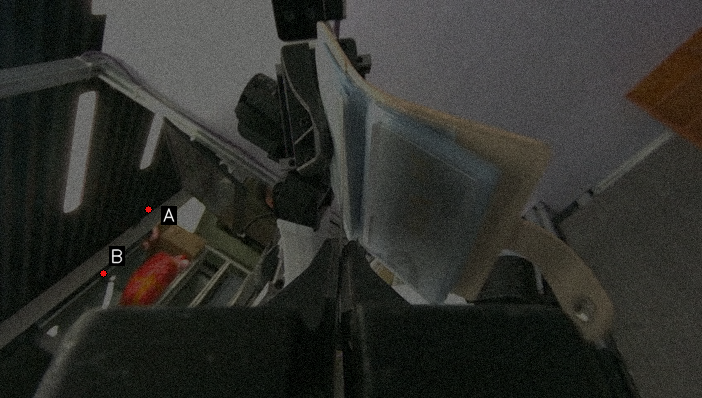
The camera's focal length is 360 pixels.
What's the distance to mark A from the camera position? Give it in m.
It's about 4.47 meters away.
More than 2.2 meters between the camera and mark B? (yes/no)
Yes
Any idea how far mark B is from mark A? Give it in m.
Around 0.93 meters.
